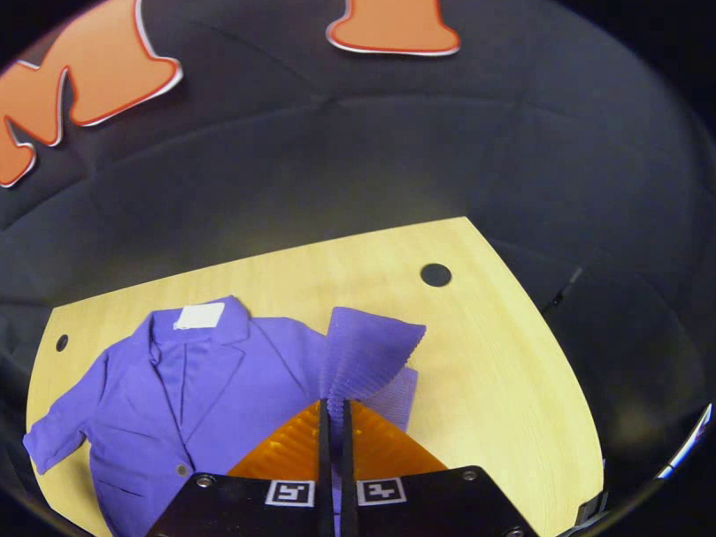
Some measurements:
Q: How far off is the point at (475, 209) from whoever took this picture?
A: Roughly 0.546m
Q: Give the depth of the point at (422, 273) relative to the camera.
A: Roughly 0.476m
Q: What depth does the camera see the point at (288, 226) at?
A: Roughly 0.475m
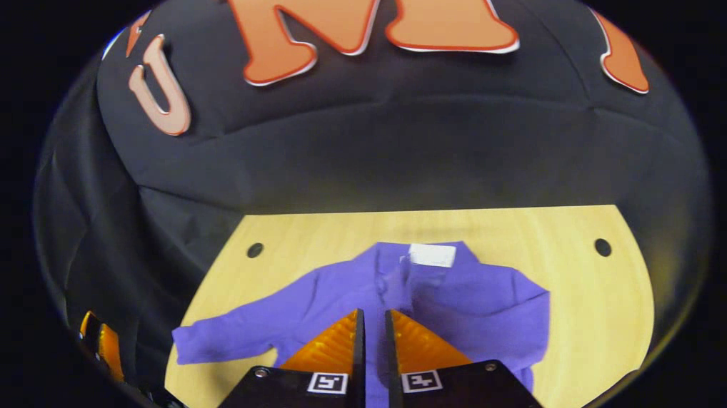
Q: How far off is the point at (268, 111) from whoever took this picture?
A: Roughly 0.328m
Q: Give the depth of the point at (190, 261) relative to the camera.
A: Roughly 0.626m
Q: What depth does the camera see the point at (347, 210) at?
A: Roughly 0.563m
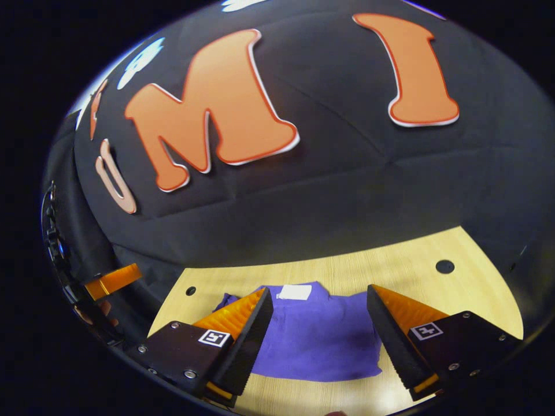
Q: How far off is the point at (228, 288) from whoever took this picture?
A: Roughly 0.554m
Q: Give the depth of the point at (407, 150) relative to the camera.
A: Roughly 0.268m
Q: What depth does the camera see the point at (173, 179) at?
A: Roughly 0.391m
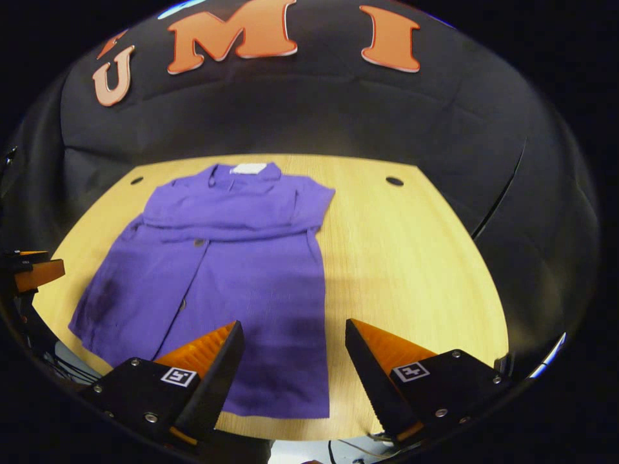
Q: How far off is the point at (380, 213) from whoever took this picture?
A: Roughly 0.426m
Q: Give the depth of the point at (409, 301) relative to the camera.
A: Roughly 0.265m
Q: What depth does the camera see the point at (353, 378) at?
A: Roughly 0.180m
